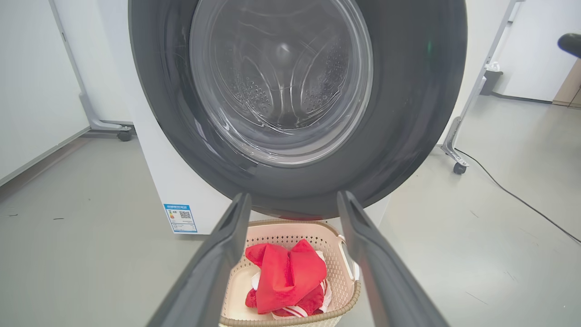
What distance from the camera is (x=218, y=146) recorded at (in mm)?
418

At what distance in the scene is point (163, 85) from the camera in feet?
1.187

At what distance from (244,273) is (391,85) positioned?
0.469m

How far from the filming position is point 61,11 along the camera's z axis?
2.525 ft

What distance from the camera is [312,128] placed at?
1.515ft

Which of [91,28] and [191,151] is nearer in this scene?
[191,151]

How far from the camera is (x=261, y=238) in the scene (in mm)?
511

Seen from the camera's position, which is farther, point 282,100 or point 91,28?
point 91,28

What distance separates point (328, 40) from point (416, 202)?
0.803m

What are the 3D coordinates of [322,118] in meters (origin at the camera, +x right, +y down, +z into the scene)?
(0.064, -0.112, 0.450)

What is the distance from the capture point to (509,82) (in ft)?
7.626

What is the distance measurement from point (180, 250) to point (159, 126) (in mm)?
321

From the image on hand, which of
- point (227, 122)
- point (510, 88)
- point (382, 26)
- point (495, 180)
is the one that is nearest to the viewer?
point (382, 26)

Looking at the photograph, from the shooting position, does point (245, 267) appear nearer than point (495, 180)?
Yes

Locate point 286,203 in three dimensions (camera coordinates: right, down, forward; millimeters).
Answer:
(-9, 52, 394)

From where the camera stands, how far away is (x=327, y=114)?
1.454 ft

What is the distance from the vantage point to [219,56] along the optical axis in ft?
1.275

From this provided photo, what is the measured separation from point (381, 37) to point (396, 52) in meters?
0.034

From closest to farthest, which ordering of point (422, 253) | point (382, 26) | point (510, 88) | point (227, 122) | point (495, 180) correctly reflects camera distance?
point (382, 26)
point (227, 122)
point (422, 253)
point (495, 180)
point (510, 88)

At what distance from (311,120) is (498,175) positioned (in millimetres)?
1185

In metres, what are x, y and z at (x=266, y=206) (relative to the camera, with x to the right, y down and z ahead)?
(-0.045, 0.060, 0.402)

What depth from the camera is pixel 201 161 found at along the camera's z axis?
0.418 meters

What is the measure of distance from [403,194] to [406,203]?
2.09 inches
